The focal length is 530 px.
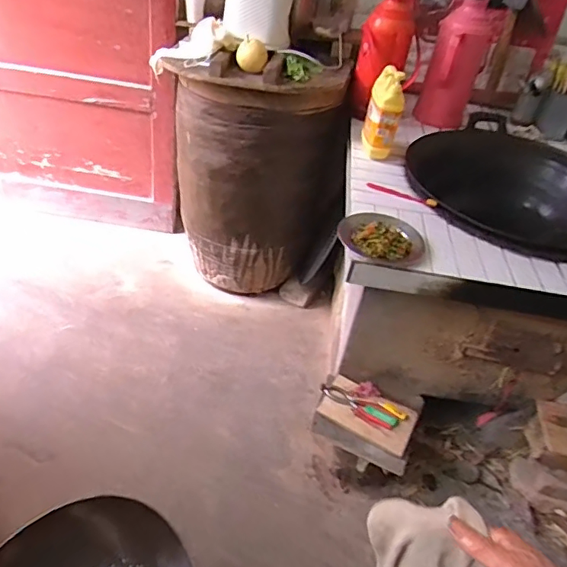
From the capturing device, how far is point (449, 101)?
5.114 feet

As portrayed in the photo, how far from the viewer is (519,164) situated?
1574mm

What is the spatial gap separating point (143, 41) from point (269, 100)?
0.552 m

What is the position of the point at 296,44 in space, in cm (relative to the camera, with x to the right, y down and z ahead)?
(3.7, -72.2, 156.8)

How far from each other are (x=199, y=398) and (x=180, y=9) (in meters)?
1.175

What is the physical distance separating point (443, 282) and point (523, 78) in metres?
0.910

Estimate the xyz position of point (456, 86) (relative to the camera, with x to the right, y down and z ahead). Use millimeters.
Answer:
(492, -564, 1510)

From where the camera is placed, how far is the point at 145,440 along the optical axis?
56.52 inches

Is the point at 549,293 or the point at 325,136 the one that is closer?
the point at 549,293

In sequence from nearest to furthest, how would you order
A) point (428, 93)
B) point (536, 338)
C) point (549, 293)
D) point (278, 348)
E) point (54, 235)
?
point (549, 293) → point (536, 338) → point (428, 93) → point (278, 348) → point (54, 235)

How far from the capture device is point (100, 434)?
1.433 meters

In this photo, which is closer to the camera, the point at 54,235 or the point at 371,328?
the point at 371,328

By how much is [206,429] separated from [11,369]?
1.993 feet

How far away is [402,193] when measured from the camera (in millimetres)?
1306

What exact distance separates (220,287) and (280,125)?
65.5 centimetres

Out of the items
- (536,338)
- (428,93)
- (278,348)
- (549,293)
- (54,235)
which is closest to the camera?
(549,293)

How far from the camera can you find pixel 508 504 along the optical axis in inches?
58.72

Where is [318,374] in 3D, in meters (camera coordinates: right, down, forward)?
(0.110, 0.287, 1.687)

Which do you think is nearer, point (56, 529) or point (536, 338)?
point (56, 529)

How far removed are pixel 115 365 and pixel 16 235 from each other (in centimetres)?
82.5

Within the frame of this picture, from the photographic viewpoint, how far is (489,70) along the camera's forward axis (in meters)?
1.635

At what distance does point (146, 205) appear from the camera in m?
2.023

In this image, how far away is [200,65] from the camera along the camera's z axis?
134.5 centimetres
